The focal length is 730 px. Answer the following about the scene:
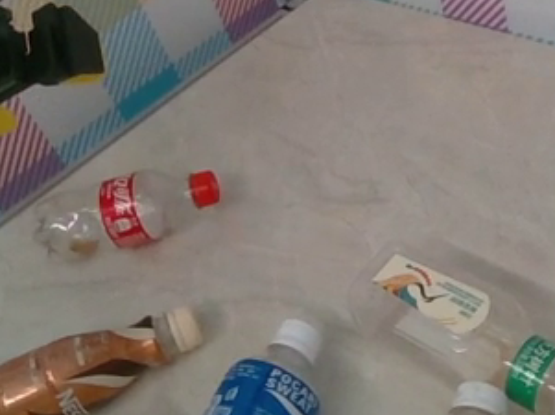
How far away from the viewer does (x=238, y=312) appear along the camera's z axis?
56.8 centimetres

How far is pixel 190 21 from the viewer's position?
35.33 inches

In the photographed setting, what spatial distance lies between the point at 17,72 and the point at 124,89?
368mm

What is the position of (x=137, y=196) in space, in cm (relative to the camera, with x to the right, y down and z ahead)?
(-11.9, -1.1, 63.4)

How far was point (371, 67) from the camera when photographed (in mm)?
735

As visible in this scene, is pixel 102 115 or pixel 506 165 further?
pixel 102 115

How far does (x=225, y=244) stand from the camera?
0.626m

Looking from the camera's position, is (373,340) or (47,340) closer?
(373,340)

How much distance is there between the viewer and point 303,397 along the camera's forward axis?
44.3 centimetres

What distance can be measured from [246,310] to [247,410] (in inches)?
5.64

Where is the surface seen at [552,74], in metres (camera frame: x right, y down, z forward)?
(0.250, -0.120, 0.634)

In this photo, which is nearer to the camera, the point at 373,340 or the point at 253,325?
the point at 373,340

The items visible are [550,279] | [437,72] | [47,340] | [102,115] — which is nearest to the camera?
[550,279]

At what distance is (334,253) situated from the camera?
1.891 ft

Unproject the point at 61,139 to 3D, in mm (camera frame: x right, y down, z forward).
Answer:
(-247, -80, 854)

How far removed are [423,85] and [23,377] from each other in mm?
421

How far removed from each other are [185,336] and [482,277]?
0.708ft

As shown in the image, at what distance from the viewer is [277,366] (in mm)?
446

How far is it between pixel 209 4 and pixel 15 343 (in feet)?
1.562

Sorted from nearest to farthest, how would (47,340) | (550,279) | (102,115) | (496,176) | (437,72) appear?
(550,279)
(496,176)
(47,340)
(437,72)
(102,115)

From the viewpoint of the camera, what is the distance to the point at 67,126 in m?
0.853

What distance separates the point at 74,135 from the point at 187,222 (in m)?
0.272

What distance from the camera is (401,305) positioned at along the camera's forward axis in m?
0.456
